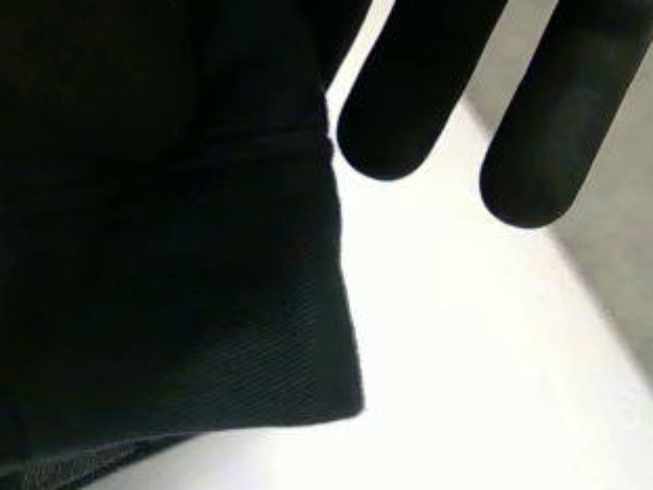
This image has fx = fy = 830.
A string stretched from the spot at (388,482) to the spot at (392,193) would measure 18 cm.
A string stretched from the spot at (547,377) to the spot at (302,432) would measure 23 cm.
A string stretched from the spot at (553,468) to the spot at (296,440) would measure 19 cm.
The distance from the camera to the spot at (392,193) comes out to 46 cm.
